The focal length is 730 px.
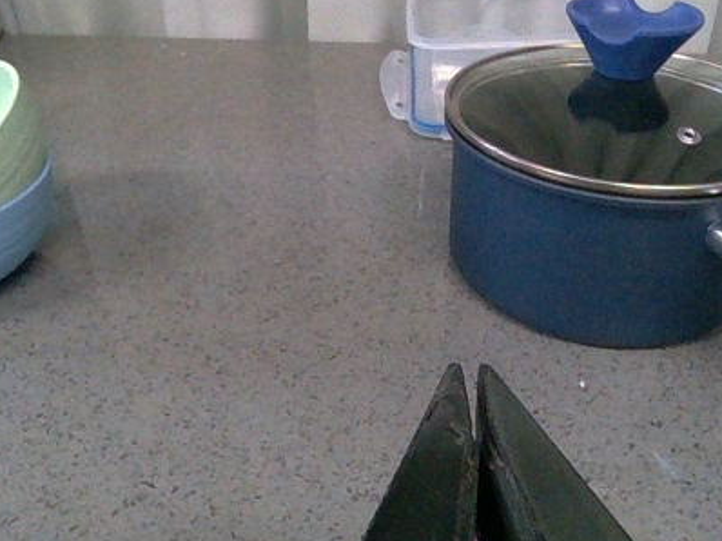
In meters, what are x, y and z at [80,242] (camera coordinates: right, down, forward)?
(-0.162, -0.017, 0.423)

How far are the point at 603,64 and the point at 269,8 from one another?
48.1 centimetres

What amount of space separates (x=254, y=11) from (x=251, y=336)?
0.472 metres

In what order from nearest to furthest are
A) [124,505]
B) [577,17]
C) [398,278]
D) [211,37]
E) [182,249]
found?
[124,505] → [577,17] → [398,278] → [182,249] → [211,37]

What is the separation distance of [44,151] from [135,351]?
0.117 meters

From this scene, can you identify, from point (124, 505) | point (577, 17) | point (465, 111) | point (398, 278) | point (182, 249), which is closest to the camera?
point (124, 505)

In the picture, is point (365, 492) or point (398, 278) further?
point (398, 278)

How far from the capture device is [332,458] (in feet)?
0.952

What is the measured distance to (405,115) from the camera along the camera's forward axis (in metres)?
0.550

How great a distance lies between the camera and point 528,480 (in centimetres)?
7.6

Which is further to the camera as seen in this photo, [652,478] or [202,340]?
[202,340]

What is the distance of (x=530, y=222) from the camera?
0.312 metres

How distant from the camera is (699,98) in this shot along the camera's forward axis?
0.346 meters

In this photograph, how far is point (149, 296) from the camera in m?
0.379

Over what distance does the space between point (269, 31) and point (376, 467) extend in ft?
1.849

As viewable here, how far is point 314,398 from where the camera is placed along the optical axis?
317mm

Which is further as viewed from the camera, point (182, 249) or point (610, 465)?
point (182, 249)

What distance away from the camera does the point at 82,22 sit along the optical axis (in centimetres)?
74.6

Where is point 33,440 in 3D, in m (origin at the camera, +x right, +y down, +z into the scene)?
(-0.133, 0.068, 0.303)

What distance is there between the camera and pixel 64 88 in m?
0.630

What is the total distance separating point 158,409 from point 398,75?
1.265 feet

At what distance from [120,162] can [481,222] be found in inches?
11.20

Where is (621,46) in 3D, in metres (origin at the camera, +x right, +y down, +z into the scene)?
(0.115, -0.099, 0.307)
